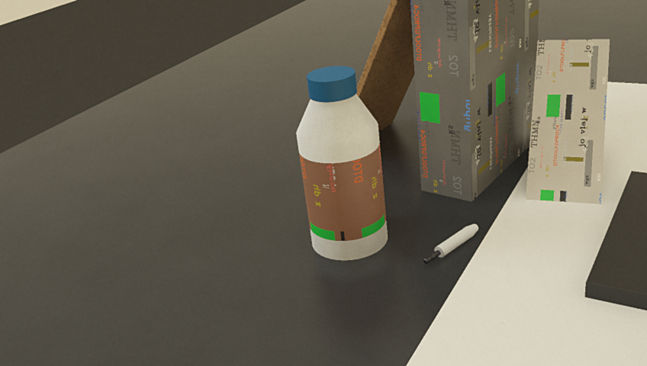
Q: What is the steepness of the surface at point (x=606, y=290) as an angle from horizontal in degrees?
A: roughly 89°
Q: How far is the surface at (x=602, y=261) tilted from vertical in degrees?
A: roughly 90°
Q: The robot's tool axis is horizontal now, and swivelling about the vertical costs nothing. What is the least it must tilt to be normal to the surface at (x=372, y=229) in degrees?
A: roughly 1°
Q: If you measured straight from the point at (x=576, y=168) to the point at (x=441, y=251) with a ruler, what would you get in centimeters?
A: roughly 13 cm
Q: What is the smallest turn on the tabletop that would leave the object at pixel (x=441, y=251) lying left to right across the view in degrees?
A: roughly 43°
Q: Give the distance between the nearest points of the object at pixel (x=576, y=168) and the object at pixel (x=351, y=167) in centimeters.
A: roughly 11 cm
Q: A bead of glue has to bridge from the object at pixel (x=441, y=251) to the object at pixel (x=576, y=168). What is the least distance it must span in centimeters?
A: roughly 6 cm
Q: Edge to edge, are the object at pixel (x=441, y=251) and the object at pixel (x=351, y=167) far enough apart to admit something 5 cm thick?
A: no
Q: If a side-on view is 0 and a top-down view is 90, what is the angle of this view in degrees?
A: roughly 27°
